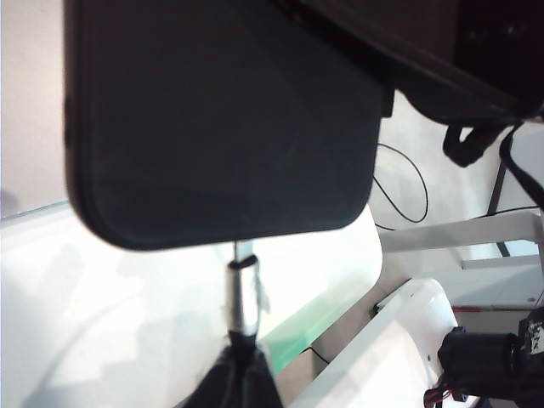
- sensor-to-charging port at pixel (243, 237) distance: 9.0 cm
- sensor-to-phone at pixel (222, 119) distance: 8.1 cm
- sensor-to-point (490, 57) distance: 11.2 cm
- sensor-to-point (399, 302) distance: 38.8 cm
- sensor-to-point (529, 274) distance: 146.0 cm
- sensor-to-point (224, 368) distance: 8.5 cm
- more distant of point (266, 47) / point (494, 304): Point (494, 304)
